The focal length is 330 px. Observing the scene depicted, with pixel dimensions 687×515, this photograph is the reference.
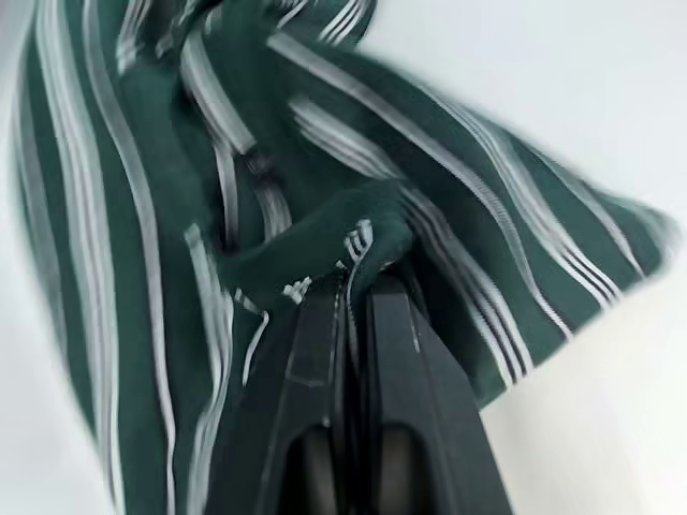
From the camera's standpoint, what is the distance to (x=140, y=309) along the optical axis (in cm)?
13.9

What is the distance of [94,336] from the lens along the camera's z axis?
0.459ft

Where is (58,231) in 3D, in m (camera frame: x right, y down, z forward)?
(-0.136, -0.021, 0.154)

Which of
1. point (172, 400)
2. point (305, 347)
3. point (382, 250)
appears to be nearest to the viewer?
point (305, 347)

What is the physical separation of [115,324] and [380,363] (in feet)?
0.434

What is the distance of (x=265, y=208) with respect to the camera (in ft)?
0.431

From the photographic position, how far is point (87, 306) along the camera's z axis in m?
0.144

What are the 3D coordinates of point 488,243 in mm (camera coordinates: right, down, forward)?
(42, -9, 95)

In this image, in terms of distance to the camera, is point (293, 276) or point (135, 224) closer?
point (293, 276)

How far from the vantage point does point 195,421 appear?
0.126m

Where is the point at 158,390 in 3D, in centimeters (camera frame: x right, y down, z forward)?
(-7.5, 4.6, 13.2)

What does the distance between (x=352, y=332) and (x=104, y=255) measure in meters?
0.135

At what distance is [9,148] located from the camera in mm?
162

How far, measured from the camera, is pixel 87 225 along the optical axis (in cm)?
15.2

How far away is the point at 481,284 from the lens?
9.2 cm

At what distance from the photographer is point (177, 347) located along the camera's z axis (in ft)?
0.435

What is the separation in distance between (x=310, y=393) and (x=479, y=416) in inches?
1.14

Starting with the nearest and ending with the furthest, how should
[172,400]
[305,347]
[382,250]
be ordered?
[305,347] → [382,250] → [172,400]

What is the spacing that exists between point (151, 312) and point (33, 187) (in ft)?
0.325

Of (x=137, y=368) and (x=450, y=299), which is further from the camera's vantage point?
(x=137, y=368)

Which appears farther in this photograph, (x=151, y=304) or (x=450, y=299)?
(x=151, y=304)

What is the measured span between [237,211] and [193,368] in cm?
6.6

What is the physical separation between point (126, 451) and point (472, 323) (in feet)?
0.460
